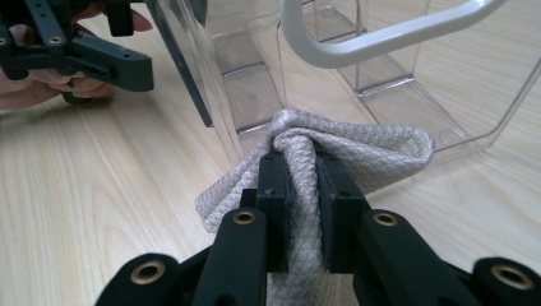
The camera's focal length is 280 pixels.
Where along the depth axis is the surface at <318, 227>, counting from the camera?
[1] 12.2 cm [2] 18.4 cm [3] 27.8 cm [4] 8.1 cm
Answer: 4
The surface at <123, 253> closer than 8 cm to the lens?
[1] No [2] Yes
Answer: 1
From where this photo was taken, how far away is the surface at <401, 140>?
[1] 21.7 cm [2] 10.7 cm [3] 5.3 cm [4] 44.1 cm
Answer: 2
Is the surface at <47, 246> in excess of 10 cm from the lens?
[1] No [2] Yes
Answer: 2
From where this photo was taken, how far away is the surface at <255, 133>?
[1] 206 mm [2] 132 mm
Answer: 1
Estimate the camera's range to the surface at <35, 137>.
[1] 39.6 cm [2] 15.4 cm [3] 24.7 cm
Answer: 3
